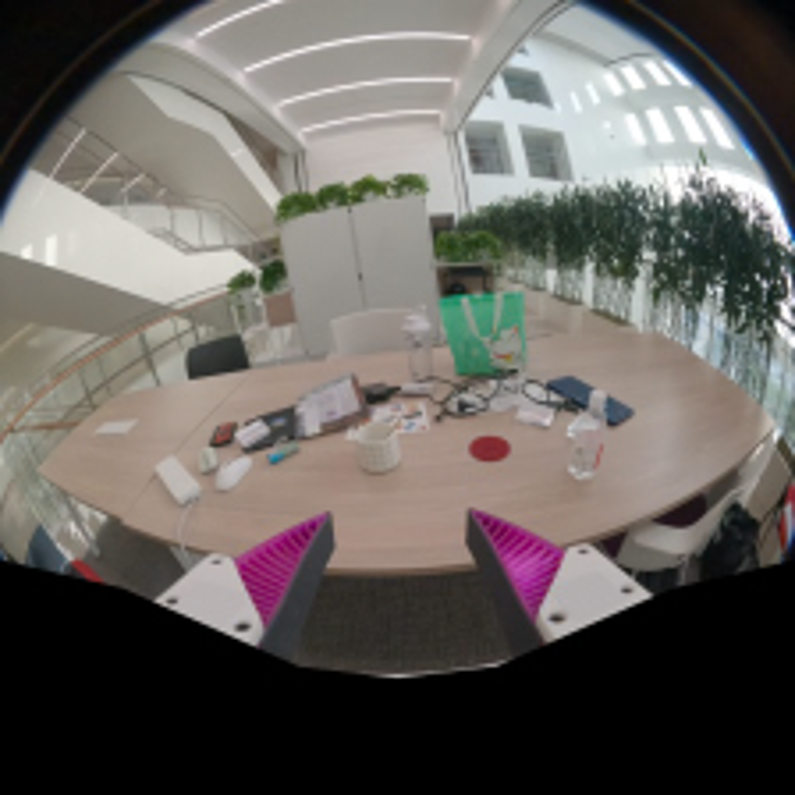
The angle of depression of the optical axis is 27 deg.
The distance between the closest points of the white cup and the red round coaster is 6.0 inches.
